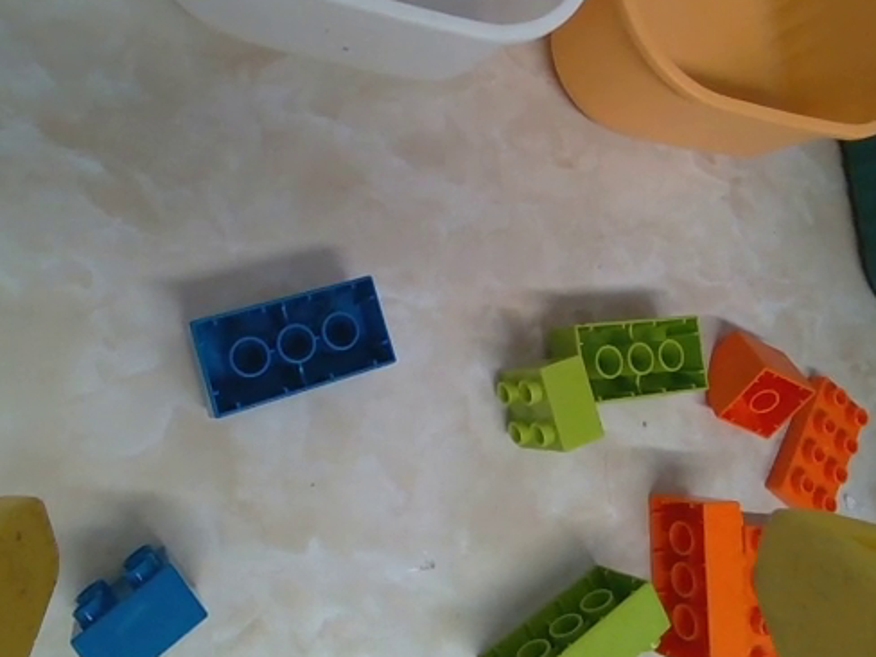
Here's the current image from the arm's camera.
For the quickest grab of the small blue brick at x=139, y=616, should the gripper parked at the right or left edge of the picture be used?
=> left
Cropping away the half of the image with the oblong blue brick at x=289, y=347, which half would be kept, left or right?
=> right
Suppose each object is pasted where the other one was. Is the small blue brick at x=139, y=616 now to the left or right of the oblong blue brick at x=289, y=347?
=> right
